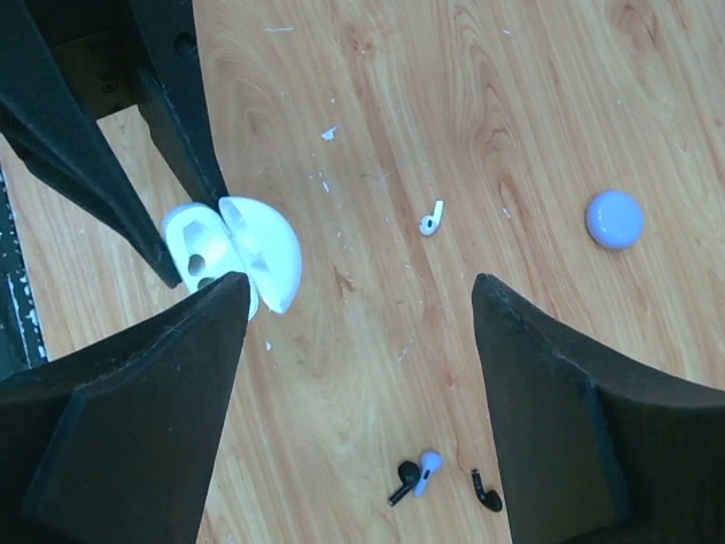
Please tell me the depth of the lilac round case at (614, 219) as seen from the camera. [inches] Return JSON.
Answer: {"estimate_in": 17.3}
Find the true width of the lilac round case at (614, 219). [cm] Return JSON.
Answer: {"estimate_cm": 5.0}
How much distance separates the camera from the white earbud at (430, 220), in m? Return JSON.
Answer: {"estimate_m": 0.411}
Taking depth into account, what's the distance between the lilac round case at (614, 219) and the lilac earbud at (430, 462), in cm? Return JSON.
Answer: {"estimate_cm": 24.7}
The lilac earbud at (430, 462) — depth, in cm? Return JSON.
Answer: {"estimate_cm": 37.8}
